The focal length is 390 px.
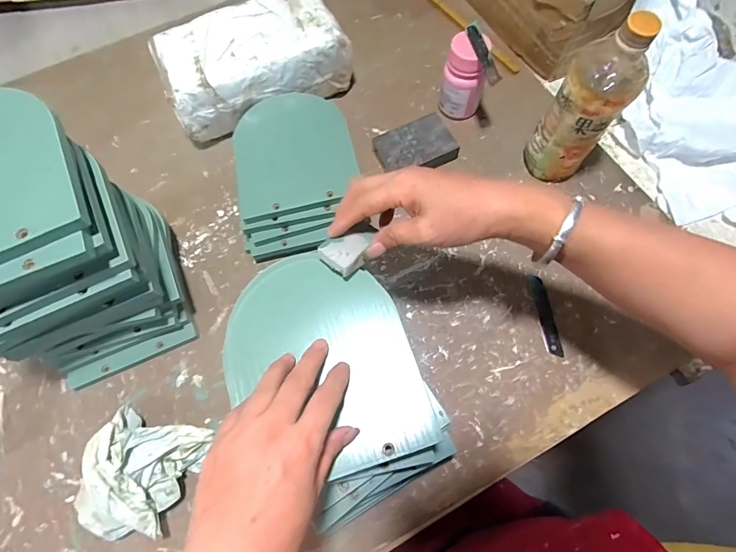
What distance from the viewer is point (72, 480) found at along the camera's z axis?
42.1 cm

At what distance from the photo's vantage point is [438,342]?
1.482 feet

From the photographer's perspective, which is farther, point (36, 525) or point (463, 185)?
point (36, 525)

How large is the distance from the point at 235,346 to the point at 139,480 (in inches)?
7.23

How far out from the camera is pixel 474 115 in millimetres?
573

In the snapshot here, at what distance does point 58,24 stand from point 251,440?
84.0 centimetres

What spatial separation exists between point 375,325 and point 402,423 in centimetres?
8.0

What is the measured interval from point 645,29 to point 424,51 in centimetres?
34.4

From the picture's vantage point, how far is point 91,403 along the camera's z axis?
1.473ft

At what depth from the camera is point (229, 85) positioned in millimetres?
490

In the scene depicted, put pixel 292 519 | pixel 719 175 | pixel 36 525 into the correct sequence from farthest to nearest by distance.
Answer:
pixel 719 175 > pixel 36 525 > pixel 292 519

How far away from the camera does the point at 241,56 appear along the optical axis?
1.586ft

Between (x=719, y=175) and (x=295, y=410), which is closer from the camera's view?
(x=295, y=410)

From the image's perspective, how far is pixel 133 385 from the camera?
45.3 centimetres

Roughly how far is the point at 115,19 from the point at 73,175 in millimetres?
572

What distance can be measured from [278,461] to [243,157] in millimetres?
372

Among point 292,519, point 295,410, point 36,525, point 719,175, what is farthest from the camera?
point 719,175

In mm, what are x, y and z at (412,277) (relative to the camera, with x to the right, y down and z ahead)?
(56, 2, 487)

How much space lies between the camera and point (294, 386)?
0.882 ft

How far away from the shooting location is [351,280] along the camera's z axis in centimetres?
33.9

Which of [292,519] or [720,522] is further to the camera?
[720,522]

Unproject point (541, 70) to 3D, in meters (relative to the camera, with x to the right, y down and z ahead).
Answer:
(0.276, -0.326, 0.613)

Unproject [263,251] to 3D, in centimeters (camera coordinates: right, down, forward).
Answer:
(-13.0, -3.0, 48.2)
